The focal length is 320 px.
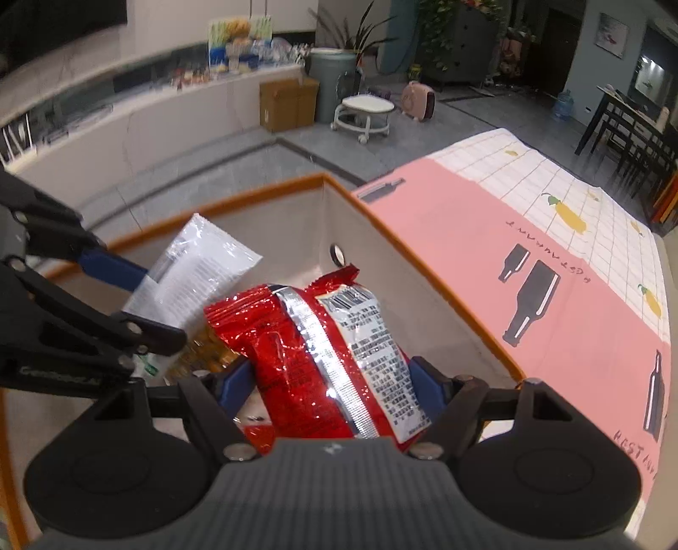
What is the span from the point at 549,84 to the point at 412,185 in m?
5.425

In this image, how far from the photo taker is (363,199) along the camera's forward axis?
0.426m

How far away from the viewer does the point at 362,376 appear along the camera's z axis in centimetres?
12.2

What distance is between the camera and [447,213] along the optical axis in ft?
1.401

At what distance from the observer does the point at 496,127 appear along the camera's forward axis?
79.63 inches

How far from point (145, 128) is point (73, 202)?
0.445m

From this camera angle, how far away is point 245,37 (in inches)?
47.59

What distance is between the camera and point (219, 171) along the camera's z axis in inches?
46.35

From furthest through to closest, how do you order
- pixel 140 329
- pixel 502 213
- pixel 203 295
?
pixel 502 213 → pixel 203 295 → pixel 140 329

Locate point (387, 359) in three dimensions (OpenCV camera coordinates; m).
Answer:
(0.022, 0.030, 0.129)

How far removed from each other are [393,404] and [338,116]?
1611 mm

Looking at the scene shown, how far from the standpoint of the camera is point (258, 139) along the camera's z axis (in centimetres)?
138.8

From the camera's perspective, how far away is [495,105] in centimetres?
254.8

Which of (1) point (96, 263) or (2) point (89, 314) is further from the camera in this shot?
(1) point (96, 263)

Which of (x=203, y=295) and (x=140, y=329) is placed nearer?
(x=140, y=329)

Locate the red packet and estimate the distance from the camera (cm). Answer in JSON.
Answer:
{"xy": [314, 351], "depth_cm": 12.4}

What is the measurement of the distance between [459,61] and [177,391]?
3343mm

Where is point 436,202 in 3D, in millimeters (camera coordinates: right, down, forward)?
(152, -125, 445)
